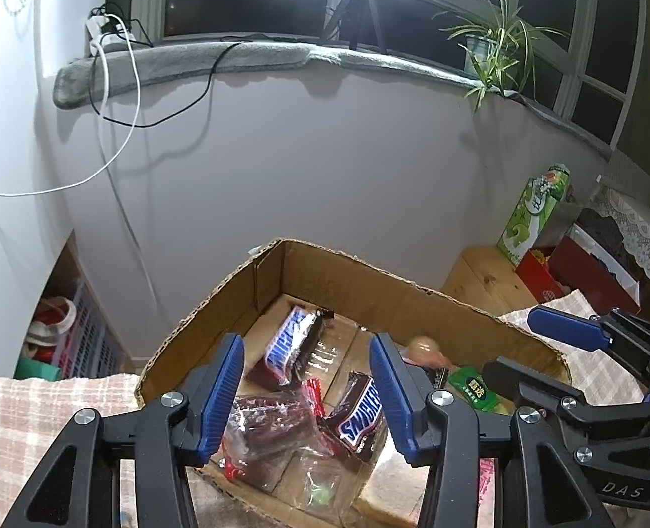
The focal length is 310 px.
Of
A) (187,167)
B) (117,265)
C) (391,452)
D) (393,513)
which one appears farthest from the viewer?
(117,265)

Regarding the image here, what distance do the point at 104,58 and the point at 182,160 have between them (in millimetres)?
235

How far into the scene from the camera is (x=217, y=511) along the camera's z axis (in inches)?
5.23

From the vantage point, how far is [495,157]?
62.0 centimetres

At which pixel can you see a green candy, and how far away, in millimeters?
(475, 388), 207 millimeters

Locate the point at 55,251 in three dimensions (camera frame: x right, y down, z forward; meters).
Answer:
(-0.488, -0.022, 0.398)

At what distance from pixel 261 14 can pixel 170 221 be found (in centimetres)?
94.1

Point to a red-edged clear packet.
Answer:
(263, 420)

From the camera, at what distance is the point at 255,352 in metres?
0.220

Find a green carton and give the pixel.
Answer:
[538,213]

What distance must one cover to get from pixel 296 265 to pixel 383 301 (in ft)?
0.247

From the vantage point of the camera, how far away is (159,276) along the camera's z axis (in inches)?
23.98

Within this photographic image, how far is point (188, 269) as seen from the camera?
2.029 feet

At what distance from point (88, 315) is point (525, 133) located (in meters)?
1.138

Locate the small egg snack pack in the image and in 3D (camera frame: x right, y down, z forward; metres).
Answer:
(423, 345), at (0.080, 0.066, 0.234)

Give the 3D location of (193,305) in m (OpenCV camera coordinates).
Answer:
(-0.318, 0.103, 0.694)

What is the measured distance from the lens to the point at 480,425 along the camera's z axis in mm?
66

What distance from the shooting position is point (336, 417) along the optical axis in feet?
0.529

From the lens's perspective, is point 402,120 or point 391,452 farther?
point 402,120

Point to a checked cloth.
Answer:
[4, 423]

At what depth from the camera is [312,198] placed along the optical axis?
1.905 feet

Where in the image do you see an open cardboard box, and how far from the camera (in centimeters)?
(363, 273), 22.8 centimeters
